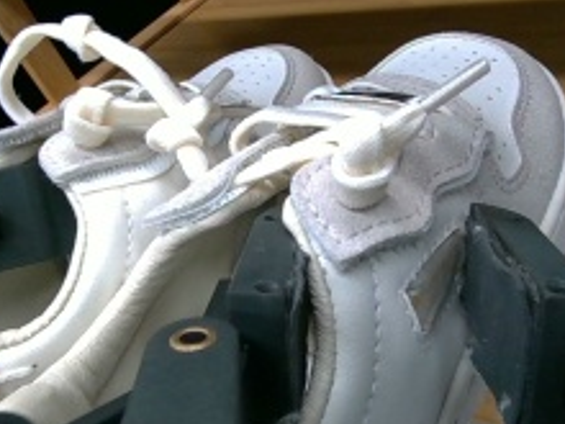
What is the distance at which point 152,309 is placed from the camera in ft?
0.404

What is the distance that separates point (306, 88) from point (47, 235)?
3.45 inches

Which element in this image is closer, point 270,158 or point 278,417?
point 278,417

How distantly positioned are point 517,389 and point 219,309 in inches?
1.73

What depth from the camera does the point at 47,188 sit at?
0.138 meters

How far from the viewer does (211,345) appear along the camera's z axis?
69mm

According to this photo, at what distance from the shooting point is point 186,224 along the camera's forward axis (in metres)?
0.115

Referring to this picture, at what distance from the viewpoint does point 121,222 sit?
5.11 inches

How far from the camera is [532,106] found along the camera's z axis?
0.458 feet

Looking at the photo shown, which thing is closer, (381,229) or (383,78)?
(381,229)

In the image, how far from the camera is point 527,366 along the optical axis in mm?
71

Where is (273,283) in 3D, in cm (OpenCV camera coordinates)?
(-0.1, 1.0, 7.6)

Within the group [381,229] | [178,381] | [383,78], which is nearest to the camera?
[178,381]

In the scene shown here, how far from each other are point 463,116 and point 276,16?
0.262 metres

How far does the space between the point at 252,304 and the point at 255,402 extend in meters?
0.014

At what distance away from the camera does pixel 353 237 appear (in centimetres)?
8.6

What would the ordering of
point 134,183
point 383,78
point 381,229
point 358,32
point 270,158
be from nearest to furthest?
point 381,229 < point 270,158 < point 134,183 < point 383,78 < point 358,32

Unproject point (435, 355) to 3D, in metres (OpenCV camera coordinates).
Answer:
(0.025, 0.024, 0.090)

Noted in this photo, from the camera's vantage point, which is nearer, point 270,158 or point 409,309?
point 409,309

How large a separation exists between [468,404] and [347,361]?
0.111 ft

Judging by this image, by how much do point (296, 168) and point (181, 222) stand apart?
1.02 inches

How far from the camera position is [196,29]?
0.389 m

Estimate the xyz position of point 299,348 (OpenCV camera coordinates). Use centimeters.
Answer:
(0.3, 1.9, 7.8)
